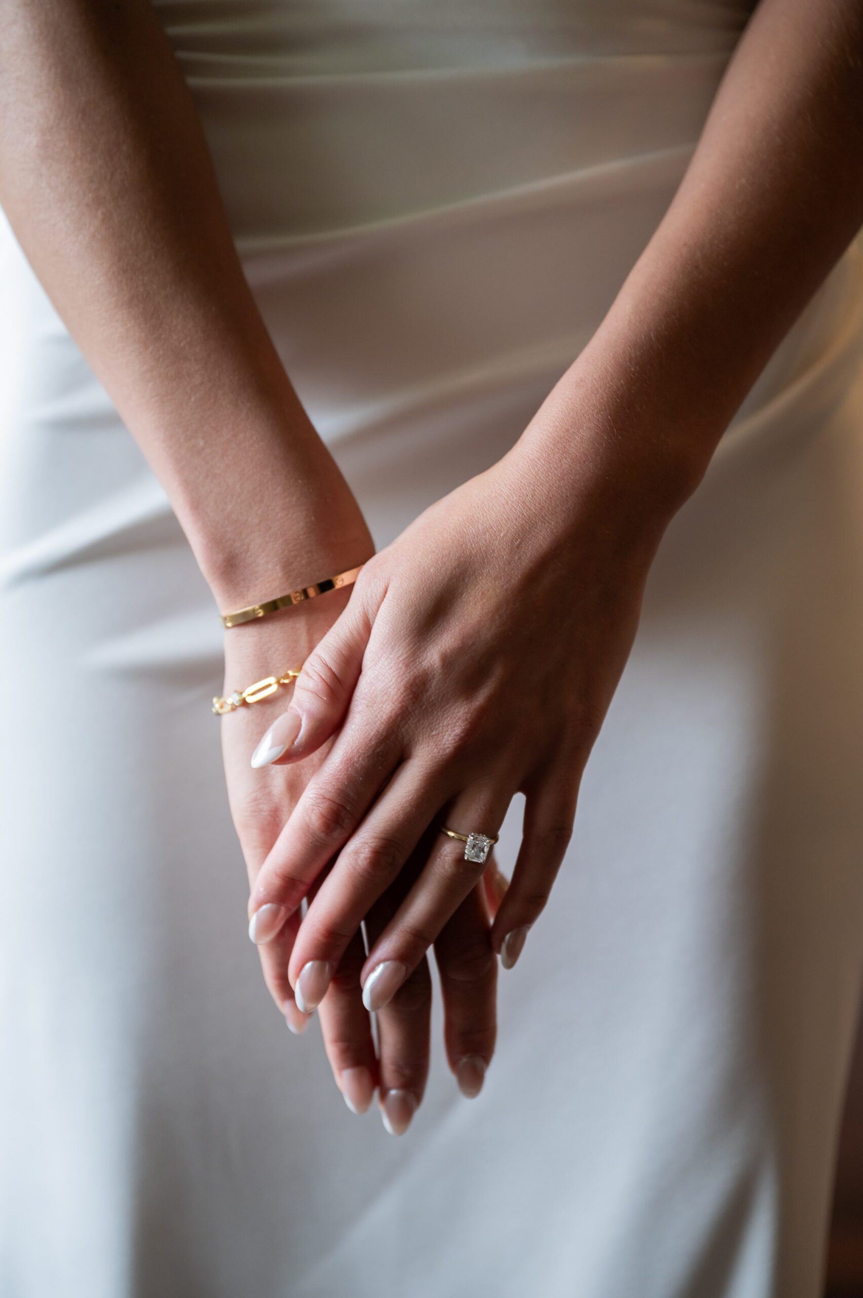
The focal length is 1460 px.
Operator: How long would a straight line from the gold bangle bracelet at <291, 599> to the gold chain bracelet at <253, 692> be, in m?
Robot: 0.033
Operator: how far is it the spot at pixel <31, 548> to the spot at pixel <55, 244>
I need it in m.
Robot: 0.110
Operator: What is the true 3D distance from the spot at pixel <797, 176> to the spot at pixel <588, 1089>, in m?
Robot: 0.320
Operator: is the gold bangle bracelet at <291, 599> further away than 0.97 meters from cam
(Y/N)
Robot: N
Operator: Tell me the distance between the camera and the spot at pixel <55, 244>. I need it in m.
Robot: 0.483
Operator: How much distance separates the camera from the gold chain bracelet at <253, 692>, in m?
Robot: 0.476
